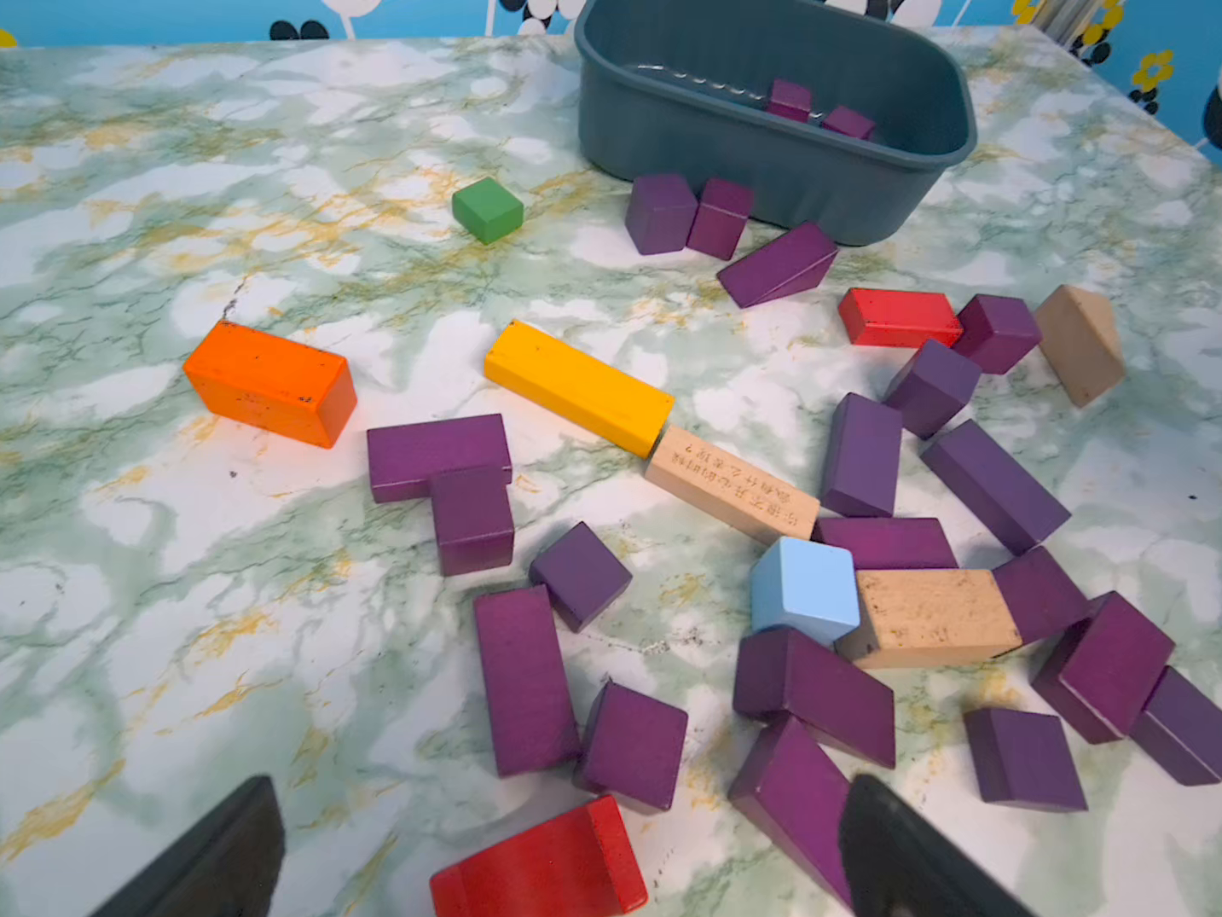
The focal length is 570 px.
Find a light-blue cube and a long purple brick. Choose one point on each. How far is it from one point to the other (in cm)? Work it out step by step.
Light-blue cube: pixel (803, 581), depth ≈ 22.1 cm
Long purple brick: pixel (524, 676), depth ≈ 20.6 cm
Difference in the image plane ≈ 11.0 cm
Depth difference = 22.1 - 20.6 = 1.5 cm
Distance = sqrt(difference in the image plane^2 + depth difference^2) = sqrt(11.0^2 + 1.5^2) = 11.1 cm
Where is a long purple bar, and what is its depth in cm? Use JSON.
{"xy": [883, 542], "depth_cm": 25.4}
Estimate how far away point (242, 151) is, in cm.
35.3
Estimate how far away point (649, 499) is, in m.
0.27
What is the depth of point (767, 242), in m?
0.35
